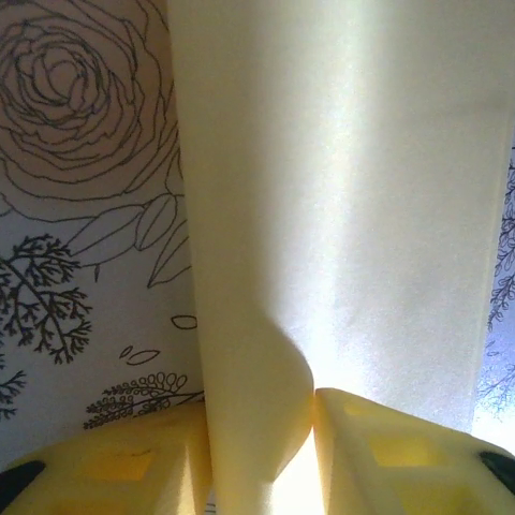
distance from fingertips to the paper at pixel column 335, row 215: 4.6 cm
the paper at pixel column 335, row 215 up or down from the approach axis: up
